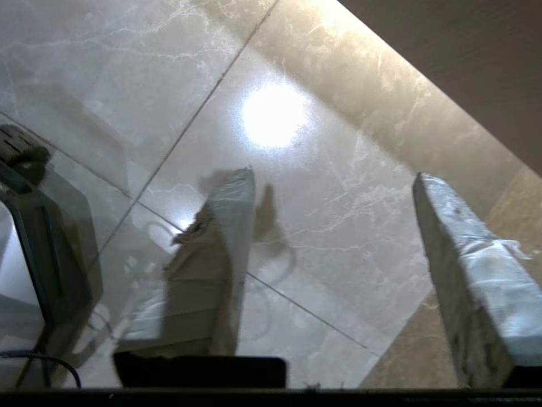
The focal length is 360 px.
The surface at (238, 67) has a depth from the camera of 547 mm.
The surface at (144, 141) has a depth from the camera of 563 mm.
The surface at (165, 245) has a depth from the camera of 596 mm.
